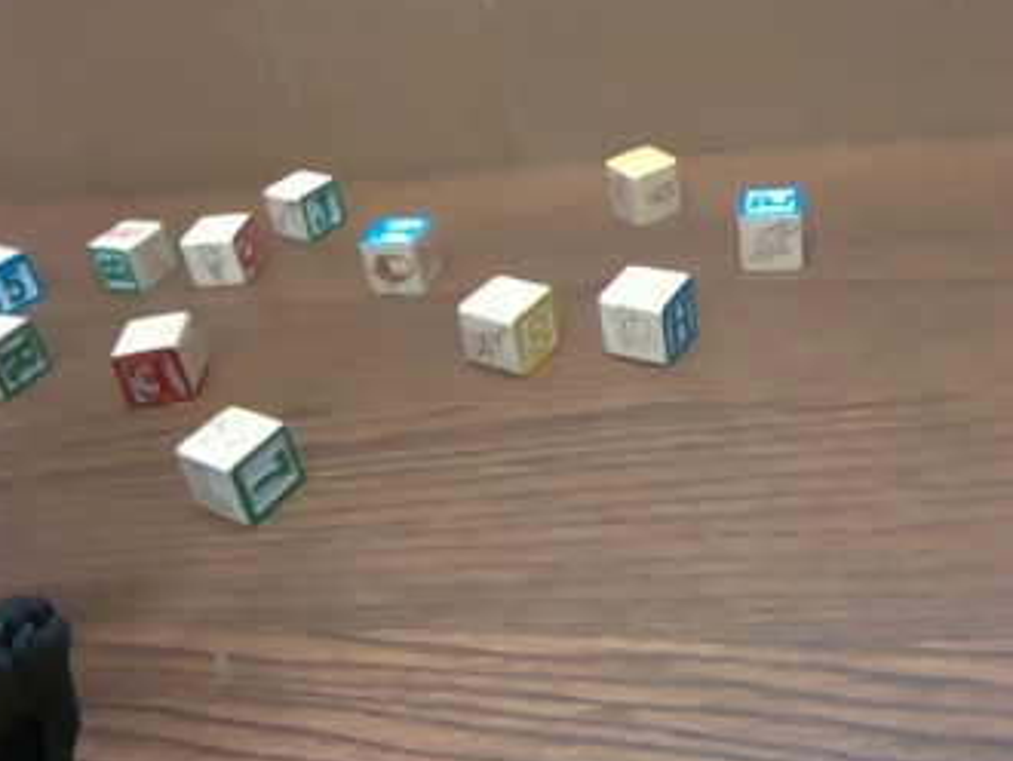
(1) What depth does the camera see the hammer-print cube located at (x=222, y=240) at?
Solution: 53.8 cm
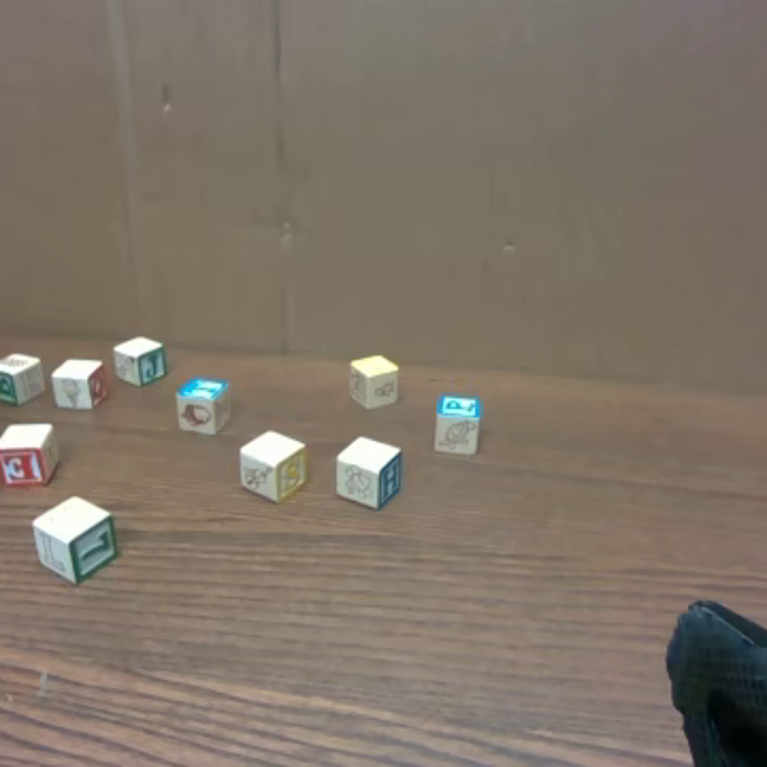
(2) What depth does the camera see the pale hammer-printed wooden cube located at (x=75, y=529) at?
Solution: 36.5 cm
